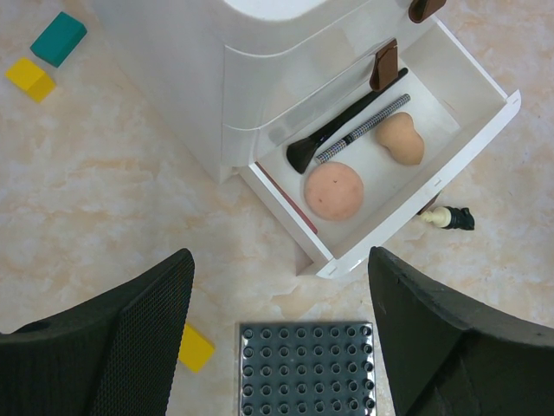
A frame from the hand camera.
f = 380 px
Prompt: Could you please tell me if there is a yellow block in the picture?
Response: Yes, there is.

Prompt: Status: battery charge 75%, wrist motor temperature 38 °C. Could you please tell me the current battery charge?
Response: The battery charge is 75%.

Prompt: Which is the far one, the round puff seen at (333, 190) or the open drawer seen at (392, 221)?
Response: The more distant is the round puff.

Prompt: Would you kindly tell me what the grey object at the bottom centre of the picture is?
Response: A studded building plate.

Prompt: Report the point-to-point distance between the spot at (213, 17) and the egg-shaped sponge seen at (401, 139). (in millimeters)
Response: They're about 272 mm apart.

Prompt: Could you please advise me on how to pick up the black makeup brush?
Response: Grip it gently by the handle so the bristles aren't crushed.

